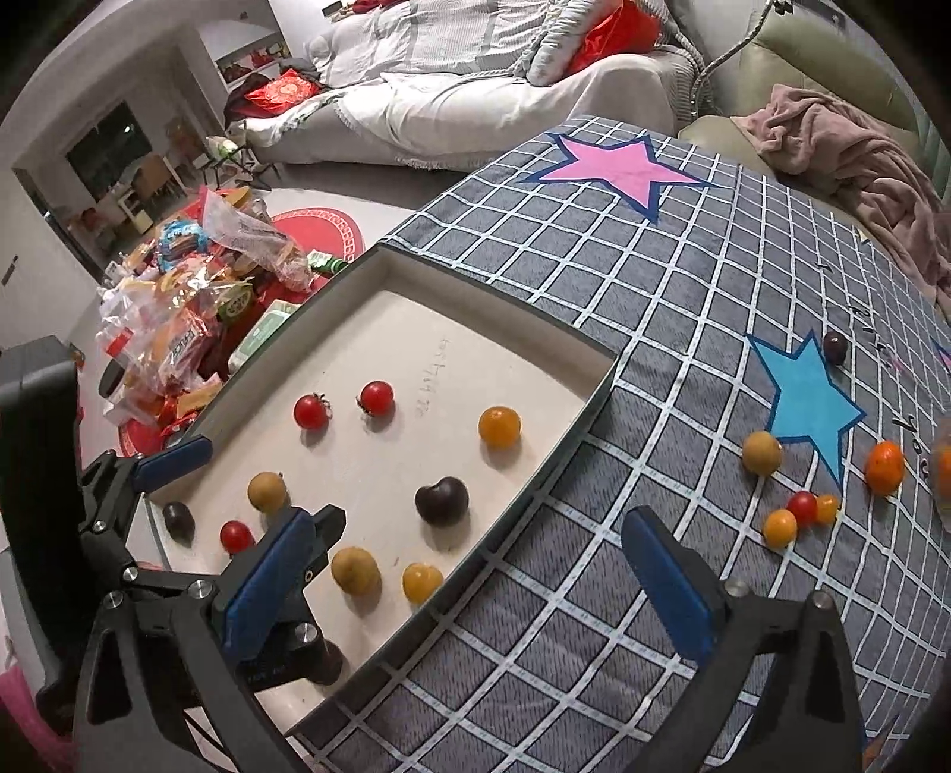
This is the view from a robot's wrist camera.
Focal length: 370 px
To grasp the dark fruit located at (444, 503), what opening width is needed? ~2.6 centimeters
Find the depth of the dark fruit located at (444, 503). ~17.2 centimeters
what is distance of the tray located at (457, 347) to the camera ~24.0 centimeters
